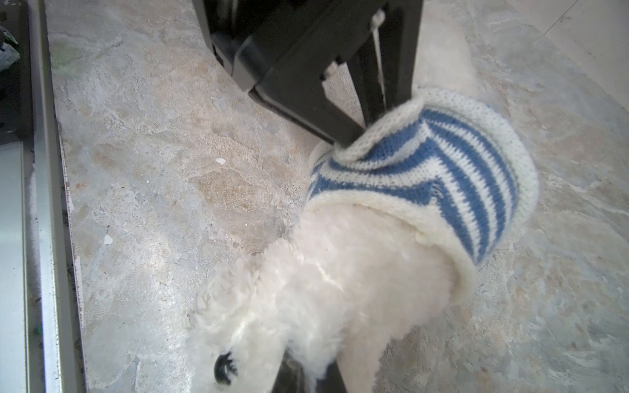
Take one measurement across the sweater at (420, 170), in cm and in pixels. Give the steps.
Actual span ≈ 9.2 cm
Endpoints: (359, 137), (520, 223)
Span in the image = √((520 - 359)² + (223 - 137)²) = 183 px
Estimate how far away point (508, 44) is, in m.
0.357
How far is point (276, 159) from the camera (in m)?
0.228
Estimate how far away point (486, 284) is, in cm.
20.6
